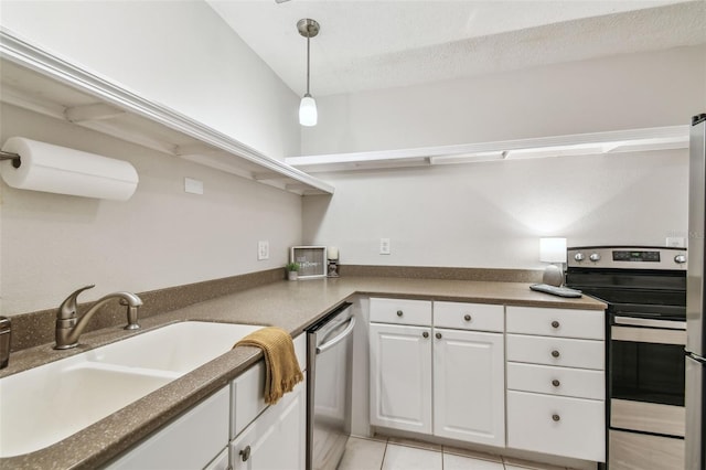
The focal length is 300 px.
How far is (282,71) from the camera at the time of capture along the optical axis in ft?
7.09

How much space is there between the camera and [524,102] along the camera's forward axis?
2.15 m

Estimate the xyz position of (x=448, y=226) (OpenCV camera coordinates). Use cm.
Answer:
(73, -6, 228)

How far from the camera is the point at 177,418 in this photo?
60 cm

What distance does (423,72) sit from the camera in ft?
7.16

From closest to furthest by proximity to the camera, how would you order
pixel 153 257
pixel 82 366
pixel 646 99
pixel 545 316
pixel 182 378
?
1. pixel 182 378
2. pixel 82 366
3. pixel 153 257
4. pixel 545 316
5. pixel 646 99

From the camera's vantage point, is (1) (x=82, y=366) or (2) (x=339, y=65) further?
(2) (x=339, y=65)

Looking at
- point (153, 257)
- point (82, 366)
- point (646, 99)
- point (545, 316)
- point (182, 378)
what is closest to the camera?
point (182, 378)

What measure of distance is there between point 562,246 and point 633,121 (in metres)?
0.96

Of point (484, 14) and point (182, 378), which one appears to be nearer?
point (182, 378)

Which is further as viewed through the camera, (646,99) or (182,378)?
(646,99)

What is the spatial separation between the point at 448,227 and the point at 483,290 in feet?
2.02

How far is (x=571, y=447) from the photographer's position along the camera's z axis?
60.1 inches

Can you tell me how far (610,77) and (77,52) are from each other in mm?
2843

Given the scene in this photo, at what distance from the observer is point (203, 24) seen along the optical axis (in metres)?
1.51

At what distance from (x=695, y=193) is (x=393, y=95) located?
1.95 meters

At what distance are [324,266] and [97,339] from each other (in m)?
1.63

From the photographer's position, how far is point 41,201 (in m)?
0.88

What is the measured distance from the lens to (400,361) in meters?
1.76

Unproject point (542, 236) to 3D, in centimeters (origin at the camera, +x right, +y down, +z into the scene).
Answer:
(133, 1, 211)

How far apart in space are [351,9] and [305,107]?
55 centimetres

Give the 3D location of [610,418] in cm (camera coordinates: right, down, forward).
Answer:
(128, 91, 148)

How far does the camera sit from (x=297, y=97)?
8.27ft
